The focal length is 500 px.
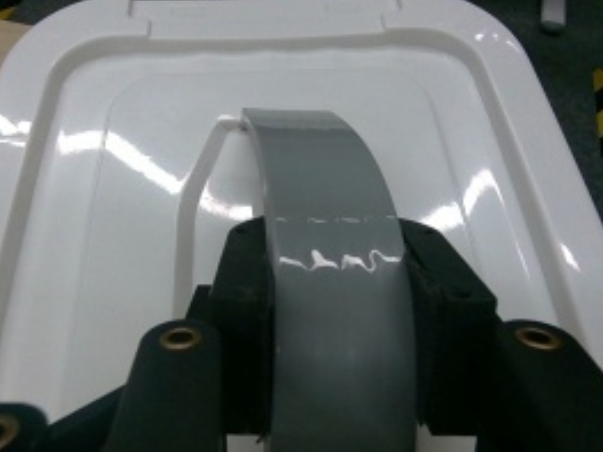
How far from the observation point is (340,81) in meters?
0.216

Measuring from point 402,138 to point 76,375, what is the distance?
5.76 inches

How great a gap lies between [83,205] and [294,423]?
139mm

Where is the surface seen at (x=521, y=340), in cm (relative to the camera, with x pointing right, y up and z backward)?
(3.1, -1.6, -7.1)

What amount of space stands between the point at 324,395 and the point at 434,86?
17.4 cm

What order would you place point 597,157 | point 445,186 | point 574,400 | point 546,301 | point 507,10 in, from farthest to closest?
point 507,10, point 597,157, point 445,186, point 546,301, point 574,400

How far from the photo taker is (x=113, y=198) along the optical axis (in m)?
0.185

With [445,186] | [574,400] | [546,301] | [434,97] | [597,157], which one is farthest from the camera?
[597,157]

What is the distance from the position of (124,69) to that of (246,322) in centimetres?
17.8

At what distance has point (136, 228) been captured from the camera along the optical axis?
0.589 ft

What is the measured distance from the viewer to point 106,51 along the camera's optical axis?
0.217 metres

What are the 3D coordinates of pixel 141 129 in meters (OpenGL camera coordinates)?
(-0.065, 0.039, -0.200)

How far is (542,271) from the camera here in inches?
6.80

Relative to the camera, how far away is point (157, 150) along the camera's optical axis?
0.196 metres

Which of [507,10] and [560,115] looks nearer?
[560,115]

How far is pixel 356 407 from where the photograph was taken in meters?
0.077

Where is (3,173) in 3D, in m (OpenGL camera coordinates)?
(-0.108, 0.019, -0.177)

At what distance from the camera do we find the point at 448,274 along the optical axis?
8.2cm

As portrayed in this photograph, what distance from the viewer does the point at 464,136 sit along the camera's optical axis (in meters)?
0.204

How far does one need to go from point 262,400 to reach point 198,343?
1.6 cm

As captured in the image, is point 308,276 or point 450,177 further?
point 450,177

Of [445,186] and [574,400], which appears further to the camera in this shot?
[445,186]

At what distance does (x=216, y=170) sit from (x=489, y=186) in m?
0.105
